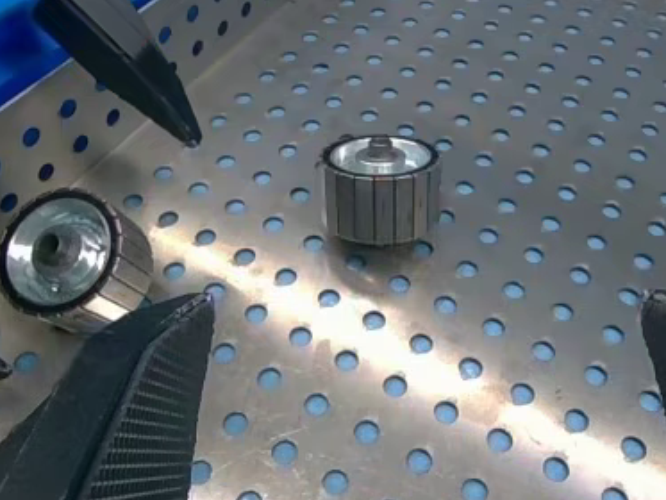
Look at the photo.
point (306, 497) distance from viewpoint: 0.181 metres
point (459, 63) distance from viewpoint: 0.299 metres
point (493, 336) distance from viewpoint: 0.213 metres
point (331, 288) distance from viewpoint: 0.222 metres
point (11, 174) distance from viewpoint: 0.219 metres
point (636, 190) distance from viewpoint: 0.251 metres
